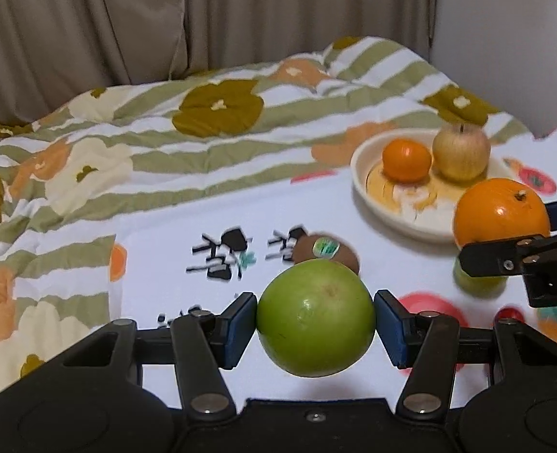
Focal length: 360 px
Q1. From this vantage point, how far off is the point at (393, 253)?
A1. In camera coordinates, the point at (393, 253) has a depth of 34.0 cm.

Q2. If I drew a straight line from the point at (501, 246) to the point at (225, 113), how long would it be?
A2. The distance from the point at (501, 246) to the point at (225, 113) is 89.2 cm.

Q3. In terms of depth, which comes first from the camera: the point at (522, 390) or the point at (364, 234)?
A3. Checking the point at (522, 390) against the point at (364, 234), the one with less depth is the point at (522, 390).

